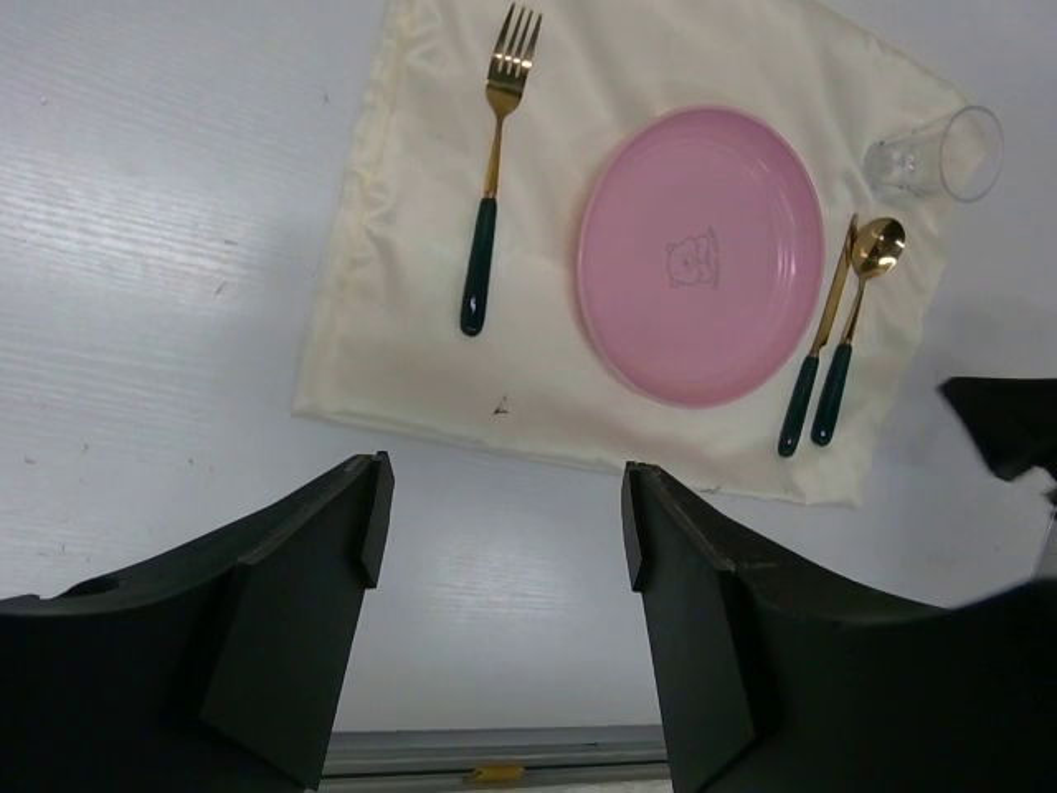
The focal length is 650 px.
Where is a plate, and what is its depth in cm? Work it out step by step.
Location: (702, 243)
Opposite edges: (701, 108), (701, 407)
Apparent size = 407 - 108 = 299 px
Real size ~ 20.2 cm
Depth = focal length * real size / apparent size = 650 * 20.2 / 299 = 43.9 cm
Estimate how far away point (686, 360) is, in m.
0.463
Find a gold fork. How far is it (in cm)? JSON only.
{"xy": [516, 48], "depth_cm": 38.4}
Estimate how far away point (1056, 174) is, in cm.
57.7
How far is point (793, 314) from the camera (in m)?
0.483
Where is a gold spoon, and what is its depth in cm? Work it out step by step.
Location: (879, 248)
Opposite edges: (811, 434), (889, 219)
Apparent size = sqrt((889 - 811)**2 + (434 - 219)**2) = 229 px
Real size ~ 17.7 cm
Depth = focal length * real size / apparent size = 650 * 17.7 / 229 = 50.2 cm
